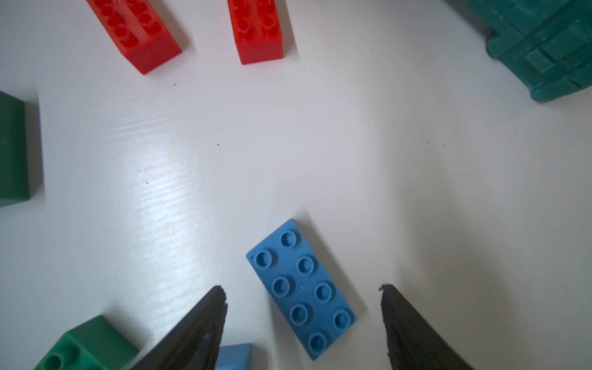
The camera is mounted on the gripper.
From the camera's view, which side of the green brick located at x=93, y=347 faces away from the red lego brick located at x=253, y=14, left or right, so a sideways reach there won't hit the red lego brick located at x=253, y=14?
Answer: Left.
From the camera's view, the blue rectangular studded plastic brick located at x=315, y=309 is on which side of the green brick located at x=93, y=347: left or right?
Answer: Right.
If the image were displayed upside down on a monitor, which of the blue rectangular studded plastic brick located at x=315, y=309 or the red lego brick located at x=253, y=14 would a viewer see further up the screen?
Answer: The blue rectangular studded plastic brick.
